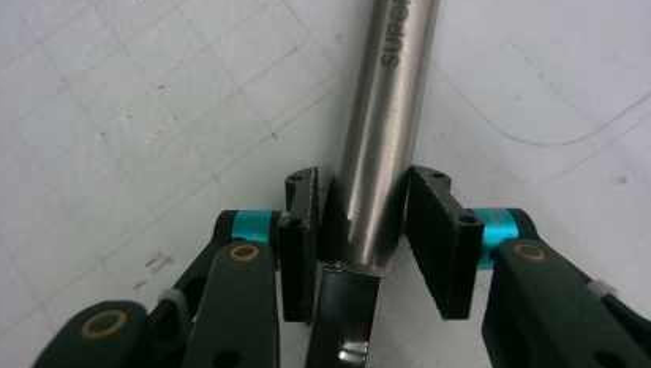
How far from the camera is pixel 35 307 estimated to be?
110mm

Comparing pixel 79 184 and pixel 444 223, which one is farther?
pixel 79 184

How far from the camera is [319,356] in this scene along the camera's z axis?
81mm

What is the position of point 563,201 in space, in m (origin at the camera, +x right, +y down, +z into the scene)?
(0.075, 0.005, 0.107)

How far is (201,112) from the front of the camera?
11.4cm

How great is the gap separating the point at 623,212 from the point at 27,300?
191mm

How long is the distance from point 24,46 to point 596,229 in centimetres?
20.0

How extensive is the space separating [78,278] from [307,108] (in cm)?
9.2

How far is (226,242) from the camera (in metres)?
0.077

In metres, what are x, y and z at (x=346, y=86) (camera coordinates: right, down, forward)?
(0.007, -0.032, 0.113)

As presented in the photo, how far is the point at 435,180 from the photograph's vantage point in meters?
0.082

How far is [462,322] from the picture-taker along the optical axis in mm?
105

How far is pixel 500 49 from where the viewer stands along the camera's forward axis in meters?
0.112

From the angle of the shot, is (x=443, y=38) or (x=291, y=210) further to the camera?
(x=443, y=38)

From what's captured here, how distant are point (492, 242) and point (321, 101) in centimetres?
6.7

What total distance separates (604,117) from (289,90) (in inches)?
4.01

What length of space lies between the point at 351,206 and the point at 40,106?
0.114 m

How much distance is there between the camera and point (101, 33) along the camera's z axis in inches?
4.67

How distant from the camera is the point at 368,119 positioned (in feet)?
0.289

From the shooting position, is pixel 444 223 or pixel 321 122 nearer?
pixel 444 223

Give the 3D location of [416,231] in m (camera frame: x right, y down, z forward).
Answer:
(0.023, 0.012, 0.086)
